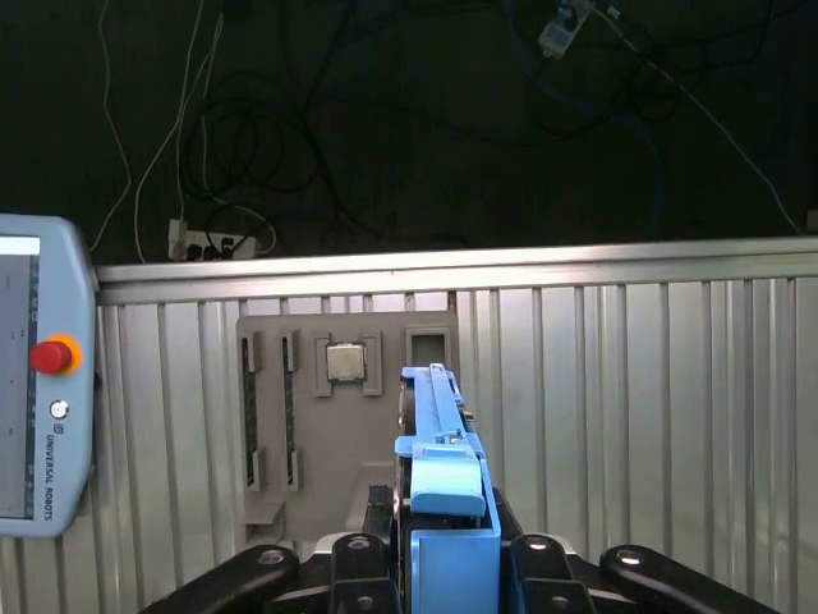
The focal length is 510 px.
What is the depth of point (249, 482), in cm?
46.0
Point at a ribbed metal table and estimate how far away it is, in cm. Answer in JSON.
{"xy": [640, 384], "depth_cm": 47.9}
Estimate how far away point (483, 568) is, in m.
0.113
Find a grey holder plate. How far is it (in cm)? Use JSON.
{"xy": [300, 435], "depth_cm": 48.1}
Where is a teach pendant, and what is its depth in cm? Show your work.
Position in the image: (38, 384)
Edge pixels: (47, 216), (47, 537)
Size in the image = 537 − 216 = 321 px
Physical size ≈ 29.5 cm
Distance = focal length × physical size ÷ size in the image = 510 × 29.5 ÷ 321 = 46.9 cm
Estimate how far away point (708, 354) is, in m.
0.476
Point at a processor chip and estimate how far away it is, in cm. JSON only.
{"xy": [345, 363], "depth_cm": 46.4}
